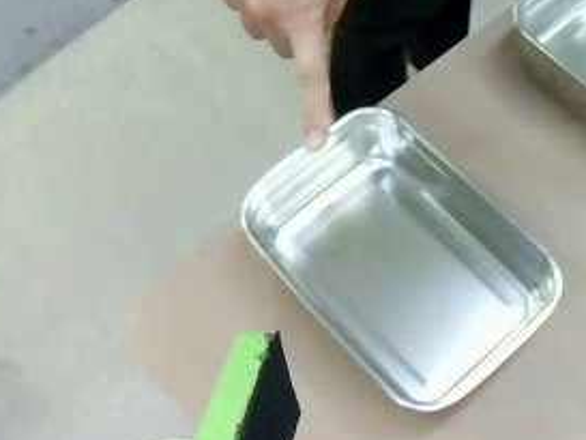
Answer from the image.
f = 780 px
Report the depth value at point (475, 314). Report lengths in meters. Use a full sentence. The photo places point (475, 314) at a depth of 0.494 metres.
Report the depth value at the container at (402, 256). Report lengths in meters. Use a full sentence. The photo places the container at (402, 256) at a depth of 0.519 metres.
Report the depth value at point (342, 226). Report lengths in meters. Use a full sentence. The photo places point (342, 226) at a depth of 0.535 metres.
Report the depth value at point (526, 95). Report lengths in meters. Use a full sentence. The photo places point (526, 95) at a depth of 0.556 metres.
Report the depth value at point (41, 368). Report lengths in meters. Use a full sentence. The photo places point (41, 368) at a depth of 1.507 metres.
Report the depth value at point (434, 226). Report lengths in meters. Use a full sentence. The photo places point (434, 226) at a depth of 0.522 metres.
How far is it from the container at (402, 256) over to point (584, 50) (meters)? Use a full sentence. The distance of the container at (402, 256) from point (584, 50) is about 0.220 metres.
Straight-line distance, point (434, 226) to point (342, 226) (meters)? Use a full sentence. A straight line from point (434, 226) to point (342, 226) would be 0.063 metres long.
